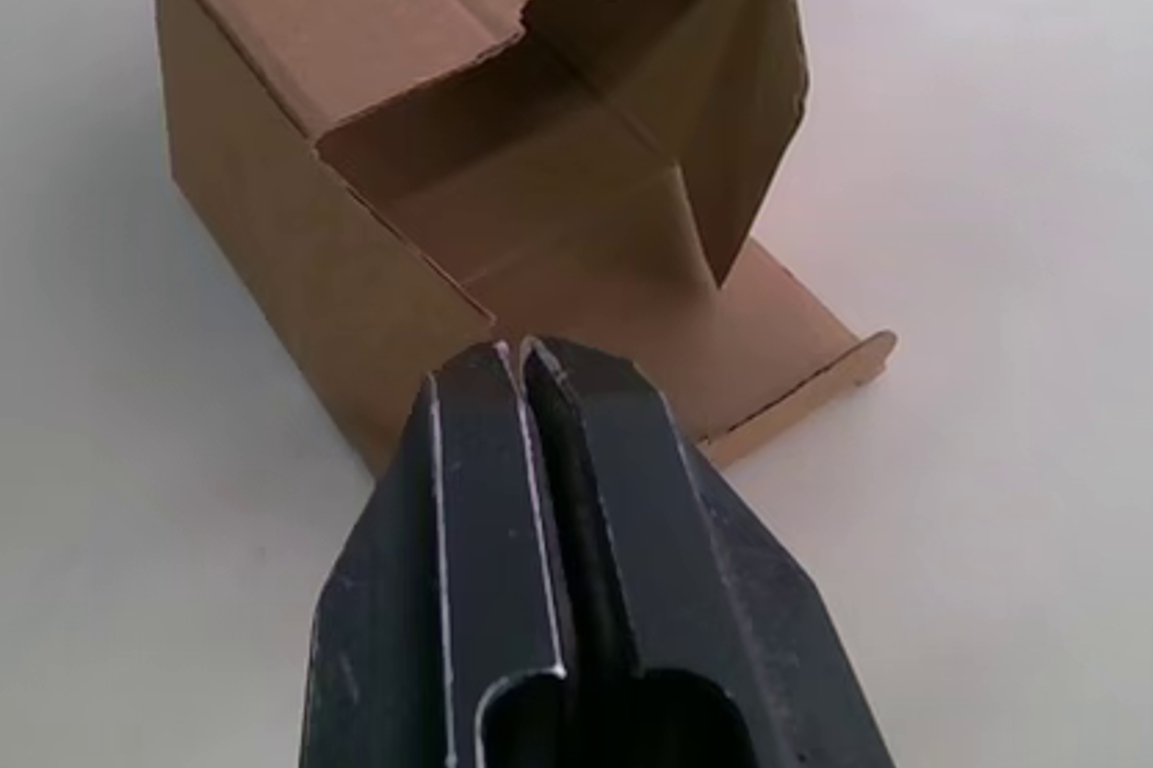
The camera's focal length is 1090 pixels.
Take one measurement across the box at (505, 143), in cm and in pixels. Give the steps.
True size ≈ 13.1 cm
Endpoints: (206, 221), (803, 67)
Size in the image = √((803 - 206)² + (221 - 67)²) = 617 px
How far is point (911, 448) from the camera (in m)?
0.23
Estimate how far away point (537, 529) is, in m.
0.07
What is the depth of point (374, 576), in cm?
6.6
